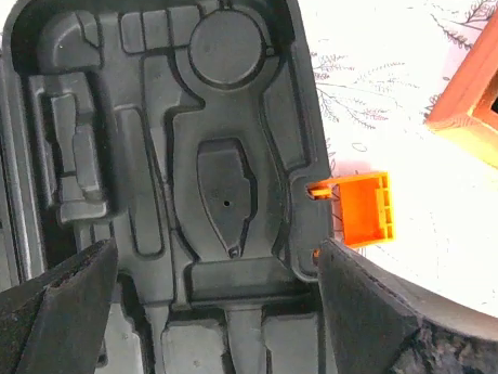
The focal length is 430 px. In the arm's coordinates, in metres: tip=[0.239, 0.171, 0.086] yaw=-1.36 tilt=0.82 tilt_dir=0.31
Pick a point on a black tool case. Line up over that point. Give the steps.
Black tool case: at (143, 113)
Going straight down, the gripper lands at: (231, 227)
Gap right in the picture ≈ -0.046 m
Gap up in the picture ≈ 0.058 m
Picture right, in the arm's axes = (cos(yaw), sin(yaw)) = (cos(-1.36), sin(-1.36)) = (0.209, -0.978)
Picture up, in the arm's axes = (-sin(yaw), cos(yaw)) = (0.978, 0.209)
Move = gap right × picture right + gap up × picture up = -0.046 × (0.209, -0.978) + 0.058 × (0.978, 0.209) = (0.047, 0.057) m
New position = tip + move = (0.239, 0.171) + (0.047, 0.057) = (0.286, 0.228) m
Distance to move = √(0.047² + 0.057²) = 0.074 m
Lined up before the move (within 0.02 m)? 0.074 ≥ 0.02, so no
